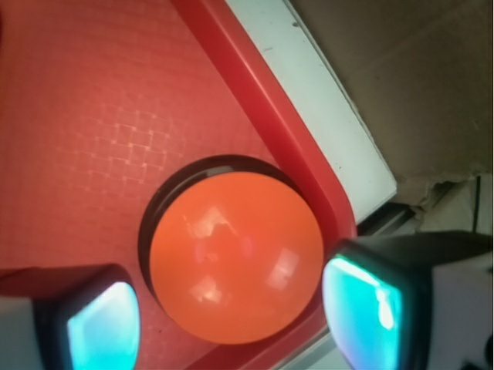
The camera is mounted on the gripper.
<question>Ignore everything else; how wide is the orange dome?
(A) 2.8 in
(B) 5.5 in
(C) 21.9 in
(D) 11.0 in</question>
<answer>(A)</answer>
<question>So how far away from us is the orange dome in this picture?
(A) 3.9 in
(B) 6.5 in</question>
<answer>(A)</answer>
